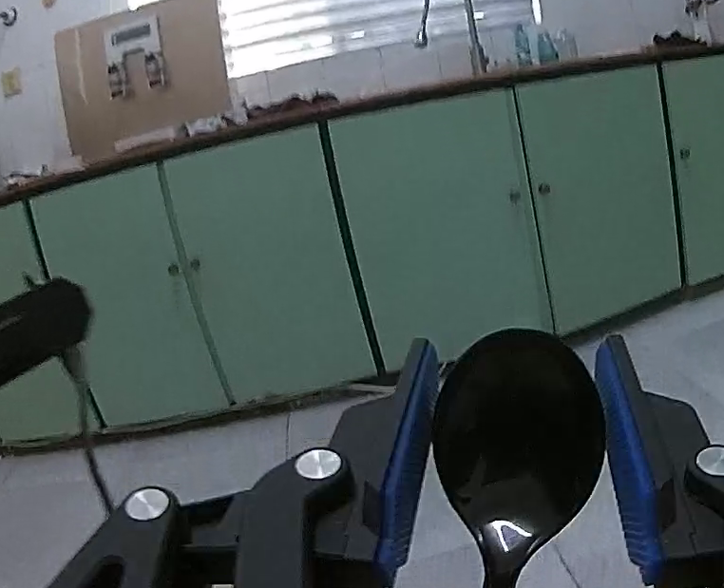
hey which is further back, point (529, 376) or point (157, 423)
point (157, 423)
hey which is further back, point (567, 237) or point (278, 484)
point (567, 237)
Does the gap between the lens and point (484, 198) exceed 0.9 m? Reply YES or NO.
YES
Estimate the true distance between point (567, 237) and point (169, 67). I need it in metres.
1.23 m
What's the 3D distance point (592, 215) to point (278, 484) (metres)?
1.55 m
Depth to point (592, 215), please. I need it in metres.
1.48 m
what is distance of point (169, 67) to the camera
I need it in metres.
1.55 m
